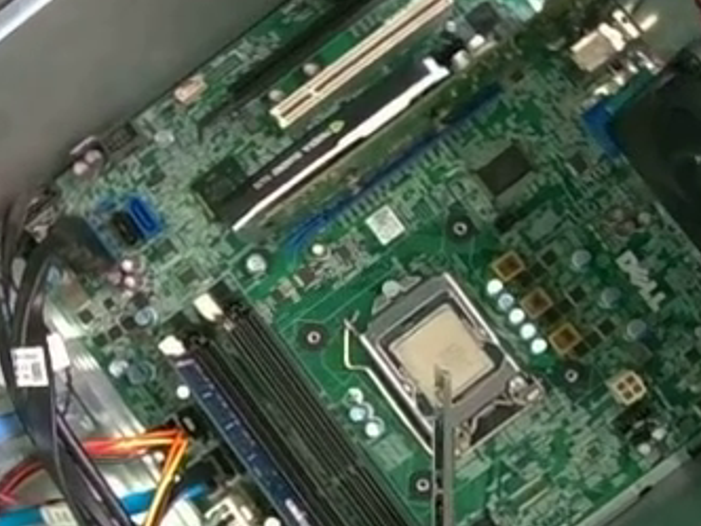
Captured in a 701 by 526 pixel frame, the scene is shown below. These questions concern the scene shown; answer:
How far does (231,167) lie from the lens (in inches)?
13.57

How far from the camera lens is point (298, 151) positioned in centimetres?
28.8

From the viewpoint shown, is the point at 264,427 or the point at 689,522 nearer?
the point at 689,522

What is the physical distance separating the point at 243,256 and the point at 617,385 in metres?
0.161

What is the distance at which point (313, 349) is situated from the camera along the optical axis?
0.343 m

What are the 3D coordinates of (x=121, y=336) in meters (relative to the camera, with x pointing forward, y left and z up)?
(0.346, 0.095, -0.031)

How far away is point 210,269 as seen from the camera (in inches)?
13.62

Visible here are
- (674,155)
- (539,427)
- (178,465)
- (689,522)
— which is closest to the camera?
(674,155)

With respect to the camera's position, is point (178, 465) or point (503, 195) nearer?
point (178, 465)

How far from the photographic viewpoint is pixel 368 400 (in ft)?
1.124

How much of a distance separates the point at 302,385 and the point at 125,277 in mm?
85

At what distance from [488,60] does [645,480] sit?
17.9 cm

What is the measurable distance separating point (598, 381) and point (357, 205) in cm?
12.2

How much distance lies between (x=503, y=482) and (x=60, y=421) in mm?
174

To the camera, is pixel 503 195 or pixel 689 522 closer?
pixel 689 522

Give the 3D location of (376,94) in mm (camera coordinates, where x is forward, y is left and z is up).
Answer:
(286, -9, 57)

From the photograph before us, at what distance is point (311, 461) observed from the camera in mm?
341

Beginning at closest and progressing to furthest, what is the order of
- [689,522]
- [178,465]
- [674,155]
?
[674,155], [689,522], [178,465]

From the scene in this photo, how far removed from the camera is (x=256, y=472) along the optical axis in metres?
0.319

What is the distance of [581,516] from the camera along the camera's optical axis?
1.111 ft

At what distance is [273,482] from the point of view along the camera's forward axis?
0.327 metres

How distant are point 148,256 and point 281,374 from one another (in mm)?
74

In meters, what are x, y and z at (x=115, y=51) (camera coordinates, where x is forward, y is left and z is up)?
(0.293, 0.082, 0.074)
